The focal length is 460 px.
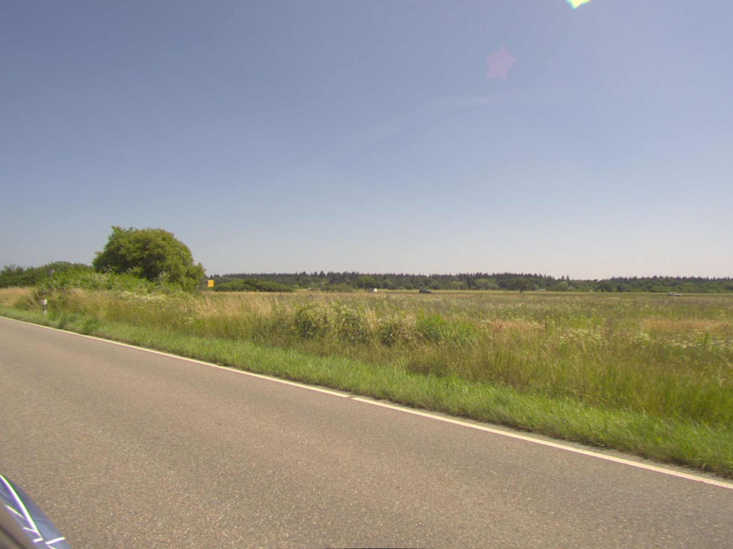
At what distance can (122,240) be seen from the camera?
3411 centimetres

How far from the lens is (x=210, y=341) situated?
1336 cm

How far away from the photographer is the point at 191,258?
122ft

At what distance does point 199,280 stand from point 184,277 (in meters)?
1.11

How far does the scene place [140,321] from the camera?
1708 centimetres

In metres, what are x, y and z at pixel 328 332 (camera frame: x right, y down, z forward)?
(-0.88, 1.33, 10.74)

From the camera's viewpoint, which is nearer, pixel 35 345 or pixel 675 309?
pixel 35 345

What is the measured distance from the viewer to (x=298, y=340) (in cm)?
1126

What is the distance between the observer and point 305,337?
1147 centimetres

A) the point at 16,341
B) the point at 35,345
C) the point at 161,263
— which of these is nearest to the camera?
the point at 35,345

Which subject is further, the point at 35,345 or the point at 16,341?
the point at 16,341

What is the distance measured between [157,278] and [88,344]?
22409 millimetres

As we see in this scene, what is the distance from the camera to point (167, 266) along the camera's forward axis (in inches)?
1346

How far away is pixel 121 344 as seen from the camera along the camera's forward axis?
41.1 ft

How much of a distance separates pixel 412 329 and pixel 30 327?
15757 mm

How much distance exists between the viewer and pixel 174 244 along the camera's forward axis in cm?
3634

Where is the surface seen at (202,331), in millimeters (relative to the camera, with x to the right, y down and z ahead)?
(-4889, 1677, 13835)

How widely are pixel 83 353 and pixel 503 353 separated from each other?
391 inches

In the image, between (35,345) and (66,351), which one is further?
(35,345)

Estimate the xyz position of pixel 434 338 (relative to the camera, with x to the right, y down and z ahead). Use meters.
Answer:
(1.49, 1.37, 9.98)

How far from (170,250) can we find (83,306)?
14919 millimetres

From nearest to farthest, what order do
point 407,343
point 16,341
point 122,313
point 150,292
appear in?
point 407,343, point 16,341, point 122,313, point 150,292

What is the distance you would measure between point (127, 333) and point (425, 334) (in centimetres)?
943
